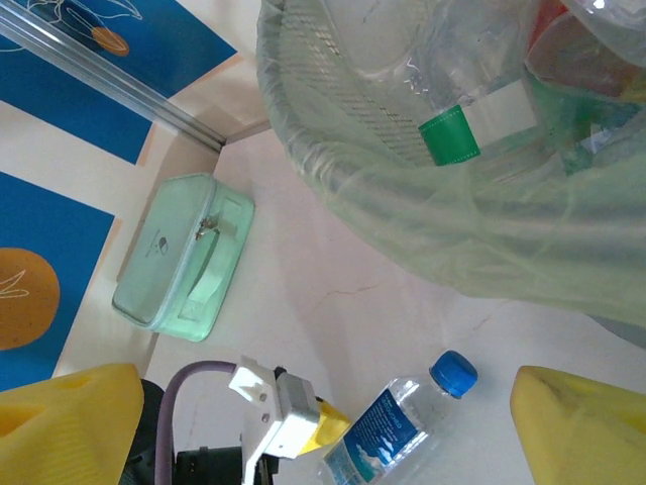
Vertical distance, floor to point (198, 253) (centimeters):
7.3
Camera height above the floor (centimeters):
33.3
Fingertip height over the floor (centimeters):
25.9
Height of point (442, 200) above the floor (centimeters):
28.2
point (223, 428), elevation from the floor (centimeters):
0.0
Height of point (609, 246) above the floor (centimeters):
28.1
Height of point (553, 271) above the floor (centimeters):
27.9
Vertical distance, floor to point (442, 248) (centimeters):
28.0
